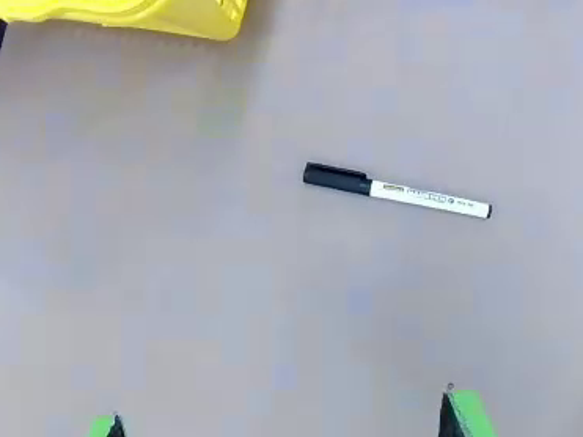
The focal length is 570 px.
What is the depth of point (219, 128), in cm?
43.7
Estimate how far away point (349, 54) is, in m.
0.40
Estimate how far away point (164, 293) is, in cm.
46.1
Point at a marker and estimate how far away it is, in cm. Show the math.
Pixel: (318, 175)
Opposite edges: (305, 172), (490, 210)
Size in pixels = √((490 − 305)² + (210 − 172)²) = 189 px
Actual size ≈ 13.7 cm
Depth = focal length × actual size / size in pixels = 570 × 13.7 / 189 = 41.3 cm
